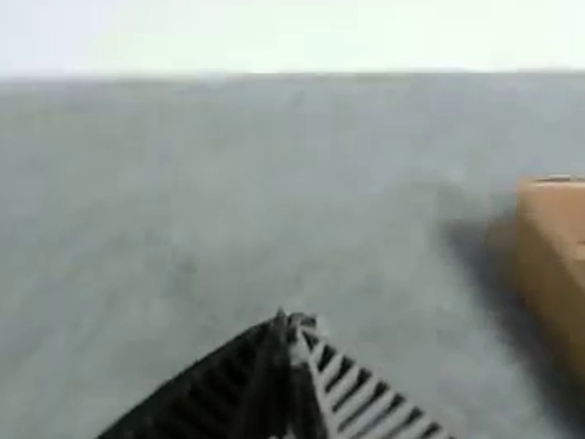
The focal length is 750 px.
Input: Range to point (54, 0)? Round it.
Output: 44 centimeters
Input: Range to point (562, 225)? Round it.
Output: 39 centimeters
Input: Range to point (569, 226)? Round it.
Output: 39 centimeters
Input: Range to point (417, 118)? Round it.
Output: 46 centimeters
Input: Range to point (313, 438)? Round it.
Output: 10 centimeters
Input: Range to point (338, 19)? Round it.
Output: 50 centimeters
